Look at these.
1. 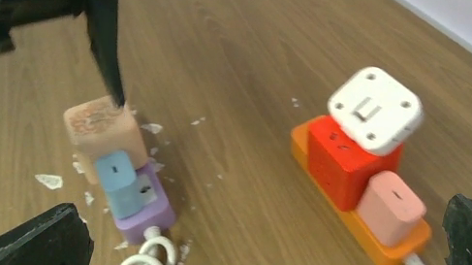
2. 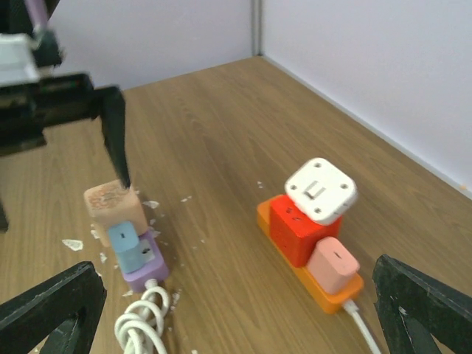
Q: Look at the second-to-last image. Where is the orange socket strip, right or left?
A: right
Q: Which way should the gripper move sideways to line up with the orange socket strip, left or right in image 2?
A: right
